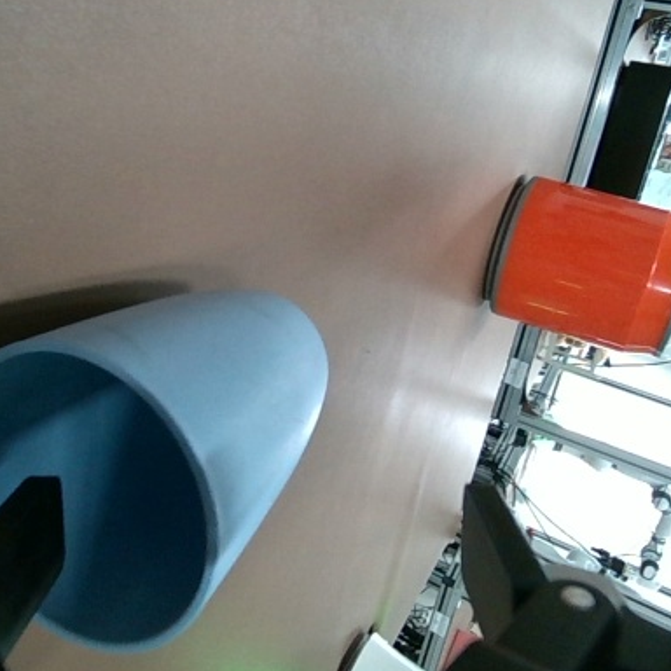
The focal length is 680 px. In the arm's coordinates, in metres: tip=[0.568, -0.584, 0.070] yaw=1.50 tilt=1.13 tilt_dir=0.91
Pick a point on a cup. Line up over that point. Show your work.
Cup: at (240, 395)
Where the gripper would land: (250, 514)
Gap right in the picture ≈ 0.016 m
Gap up in the picture ≈ 0.021 m
Picture right, in the arm's axes = (cos(yaw), sin(yaw)) = (cos(1.50), sin(1.50)) = (0.071, 0.997)
Picture up, in the arm's axes = (-sin(yaw), cos(yaw)) = (-0.997, 0.071)
Move = gap right × picture right + gap up × picture up = 0.016 × (0.071, 0.997) + 0.021 × (-0.997, 0.071) = (-0.020, 0.017) m
Target = tip + move = (0.568, -0.584) + (-0.020, 0.017) = (0.548, -0.567) m
Distance to move = √((-0.020)² + 0.017²) = 0.026 m
Lined up to begin with (within 0.02 m)? 0.026 ≥ 0.02, so no
